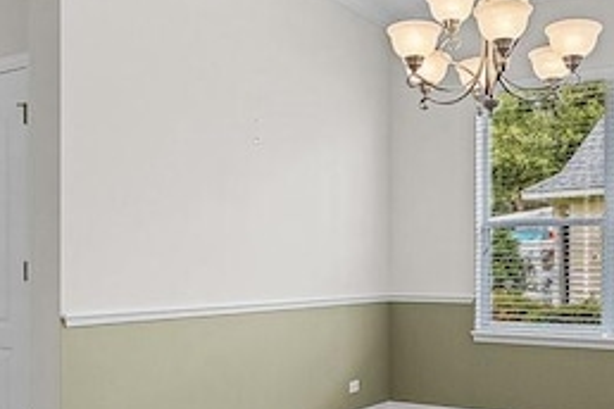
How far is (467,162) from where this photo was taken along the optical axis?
6033 millimetres

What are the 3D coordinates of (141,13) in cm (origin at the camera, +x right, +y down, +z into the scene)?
(-81, -94, 429)

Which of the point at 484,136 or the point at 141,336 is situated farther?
the point at 484,136

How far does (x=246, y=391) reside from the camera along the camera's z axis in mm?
4891

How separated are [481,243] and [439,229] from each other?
0.35m

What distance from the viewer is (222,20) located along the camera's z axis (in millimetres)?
4850

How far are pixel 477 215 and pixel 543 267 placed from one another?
0.61m

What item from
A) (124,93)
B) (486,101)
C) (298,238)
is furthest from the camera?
(298,238)

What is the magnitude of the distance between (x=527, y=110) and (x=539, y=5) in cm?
72

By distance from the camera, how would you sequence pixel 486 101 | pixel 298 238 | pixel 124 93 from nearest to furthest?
pixel 486 101
pixel 124 93
pixel 298 238

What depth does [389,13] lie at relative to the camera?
20.8ft

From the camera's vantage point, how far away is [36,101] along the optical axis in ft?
12.9

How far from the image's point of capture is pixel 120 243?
409cm

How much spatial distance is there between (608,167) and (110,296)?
11.0 ft

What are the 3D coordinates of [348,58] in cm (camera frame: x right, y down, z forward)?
(31, -103, 600)

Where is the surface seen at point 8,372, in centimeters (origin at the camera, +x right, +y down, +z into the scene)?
(-150, 85, 427)

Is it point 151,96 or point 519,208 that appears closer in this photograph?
point 151,96

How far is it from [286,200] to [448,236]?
1438 mm

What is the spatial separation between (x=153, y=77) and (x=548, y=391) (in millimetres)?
3328

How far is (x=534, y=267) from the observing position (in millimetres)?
5756

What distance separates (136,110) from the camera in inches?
167

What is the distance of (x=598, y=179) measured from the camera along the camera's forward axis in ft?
18.1
